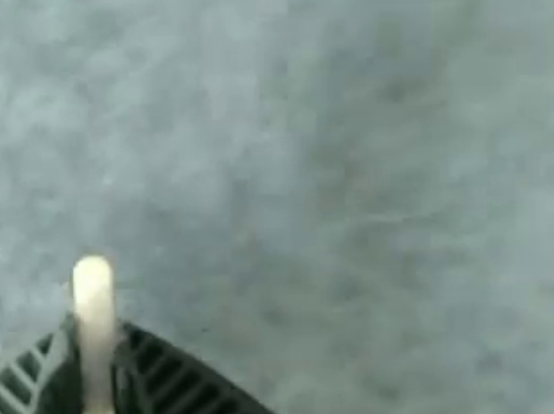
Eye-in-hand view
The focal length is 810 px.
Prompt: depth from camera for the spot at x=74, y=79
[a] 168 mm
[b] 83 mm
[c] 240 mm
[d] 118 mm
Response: a

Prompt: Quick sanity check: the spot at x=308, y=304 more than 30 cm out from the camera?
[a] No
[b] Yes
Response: a

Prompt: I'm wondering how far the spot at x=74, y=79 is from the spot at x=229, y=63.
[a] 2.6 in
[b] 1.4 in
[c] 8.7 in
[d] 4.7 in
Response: b

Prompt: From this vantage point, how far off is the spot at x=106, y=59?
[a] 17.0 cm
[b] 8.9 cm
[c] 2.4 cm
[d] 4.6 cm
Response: a

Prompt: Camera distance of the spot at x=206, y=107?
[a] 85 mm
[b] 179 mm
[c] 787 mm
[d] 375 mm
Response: b

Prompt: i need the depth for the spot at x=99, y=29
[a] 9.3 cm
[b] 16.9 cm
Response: b

